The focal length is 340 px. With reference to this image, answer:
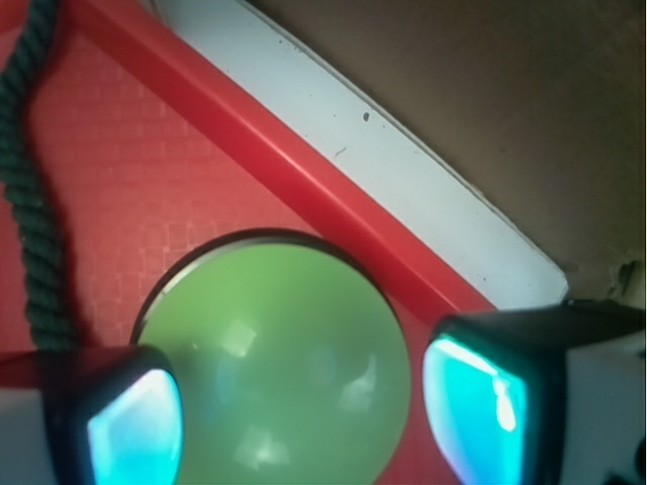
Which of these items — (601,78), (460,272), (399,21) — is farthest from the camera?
(460,272)

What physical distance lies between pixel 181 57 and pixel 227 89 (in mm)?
20

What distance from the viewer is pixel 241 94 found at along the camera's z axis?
11.2 centimetres

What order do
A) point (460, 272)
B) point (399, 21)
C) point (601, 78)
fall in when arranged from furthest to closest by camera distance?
1. point (460, 272)
2. point (399, 21)
3. point (601, 78)

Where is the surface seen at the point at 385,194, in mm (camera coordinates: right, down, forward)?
(32, -21, 135)

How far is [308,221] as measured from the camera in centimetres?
12.5

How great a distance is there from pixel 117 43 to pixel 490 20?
126mm

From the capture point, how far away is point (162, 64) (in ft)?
0.369

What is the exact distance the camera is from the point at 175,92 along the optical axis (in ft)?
0.388

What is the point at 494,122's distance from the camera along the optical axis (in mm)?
110

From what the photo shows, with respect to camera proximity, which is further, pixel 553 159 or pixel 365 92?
pixel 365 92

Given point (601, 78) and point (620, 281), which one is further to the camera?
point (620, 281)

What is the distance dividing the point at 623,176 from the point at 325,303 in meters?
0.098

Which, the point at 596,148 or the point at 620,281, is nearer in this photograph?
the point at 596,148

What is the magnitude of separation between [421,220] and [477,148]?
3.5cm

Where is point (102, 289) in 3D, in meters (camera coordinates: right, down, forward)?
(-0.071, 0.015, 0.112)

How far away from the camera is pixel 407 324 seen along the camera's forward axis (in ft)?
0.415

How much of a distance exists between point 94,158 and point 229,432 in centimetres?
10.5

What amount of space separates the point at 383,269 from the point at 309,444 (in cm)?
6.1

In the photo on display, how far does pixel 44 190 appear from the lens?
11.3 centimetres

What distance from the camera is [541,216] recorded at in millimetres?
127

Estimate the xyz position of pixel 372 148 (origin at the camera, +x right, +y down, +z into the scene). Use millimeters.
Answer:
(27, -41, 137)

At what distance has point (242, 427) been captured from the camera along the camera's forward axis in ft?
0.277
